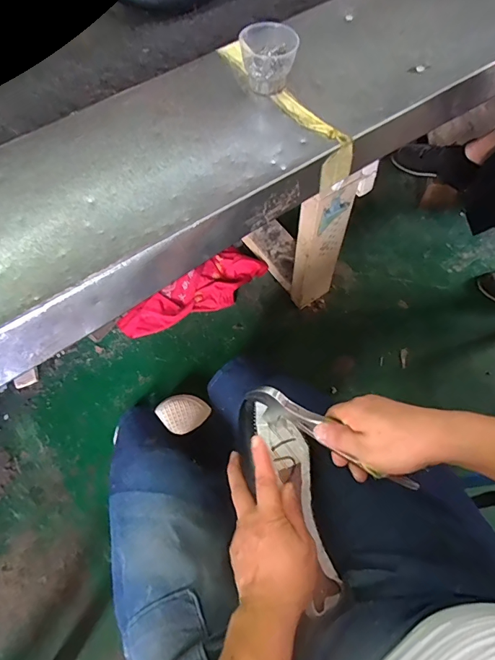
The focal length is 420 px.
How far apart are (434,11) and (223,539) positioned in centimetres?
67.8

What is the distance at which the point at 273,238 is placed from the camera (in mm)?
1140

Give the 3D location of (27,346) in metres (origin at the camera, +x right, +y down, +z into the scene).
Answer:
(-0.202, 0.015, 0.383)

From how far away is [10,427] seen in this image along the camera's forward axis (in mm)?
1041

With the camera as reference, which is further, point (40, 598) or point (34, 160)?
point (40, 598)

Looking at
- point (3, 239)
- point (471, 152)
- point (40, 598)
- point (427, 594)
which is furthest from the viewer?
point (471, 152)

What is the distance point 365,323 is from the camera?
112.8 cm

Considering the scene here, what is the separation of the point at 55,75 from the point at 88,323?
1.337 ft

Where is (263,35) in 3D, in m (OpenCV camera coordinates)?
(0.018, -0.331, 0.471)

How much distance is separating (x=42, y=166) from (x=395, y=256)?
0.99 meters

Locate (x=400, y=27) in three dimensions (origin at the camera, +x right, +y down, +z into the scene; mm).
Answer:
(198, -389, 538)

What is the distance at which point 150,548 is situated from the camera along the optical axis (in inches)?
17.21

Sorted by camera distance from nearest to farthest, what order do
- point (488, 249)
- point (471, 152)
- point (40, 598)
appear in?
point (40, 598) < point (471, 152) < point (488, 249)

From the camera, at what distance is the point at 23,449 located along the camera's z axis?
40.04 inches

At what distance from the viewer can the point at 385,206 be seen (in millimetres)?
1387

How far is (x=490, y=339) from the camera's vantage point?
1103mm

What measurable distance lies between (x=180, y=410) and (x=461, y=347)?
2.441 feet

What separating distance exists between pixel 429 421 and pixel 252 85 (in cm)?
41.4

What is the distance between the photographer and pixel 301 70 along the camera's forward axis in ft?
1.65

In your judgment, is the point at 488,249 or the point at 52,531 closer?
the point at 52,531

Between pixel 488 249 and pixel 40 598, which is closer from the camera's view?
pixel 40 598

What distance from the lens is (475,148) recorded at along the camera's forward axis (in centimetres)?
103.2

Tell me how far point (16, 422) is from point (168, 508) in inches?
30.17
